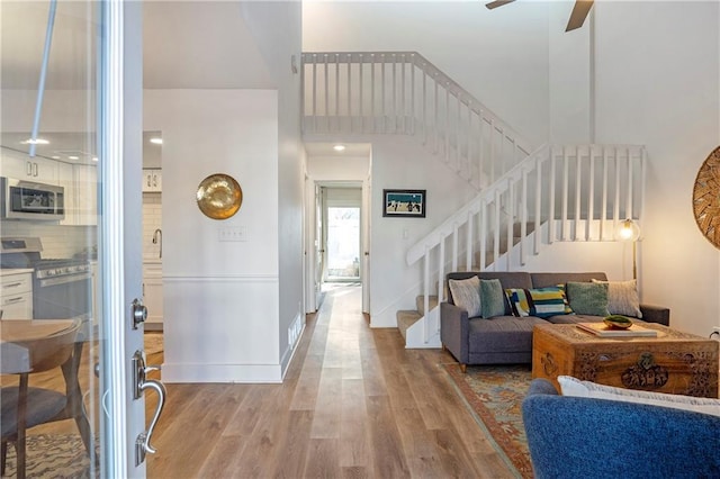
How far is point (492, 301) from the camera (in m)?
3.59
